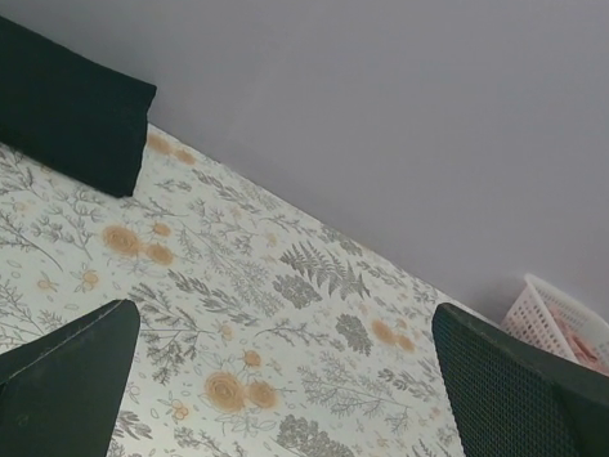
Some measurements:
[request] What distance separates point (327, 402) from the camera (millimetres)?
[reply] 514 mm, roughly.
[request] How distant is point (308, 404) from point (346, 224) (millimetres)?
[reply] ~389 mm
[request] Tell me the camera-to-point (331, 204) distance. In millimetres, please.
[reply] 808 mm.
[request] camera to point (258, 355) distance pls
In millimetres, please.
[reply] 499 mm.
